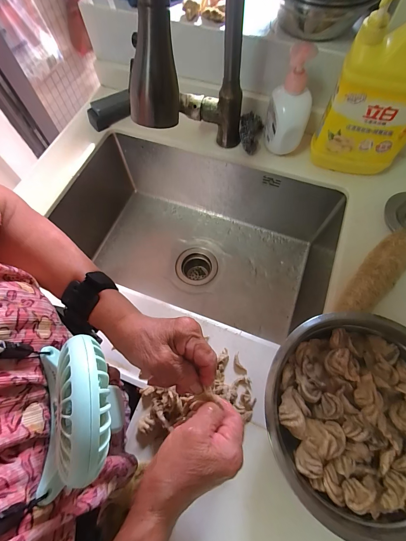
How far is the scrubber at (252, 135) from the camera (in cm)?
54.9
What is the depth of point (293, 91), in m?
0.443
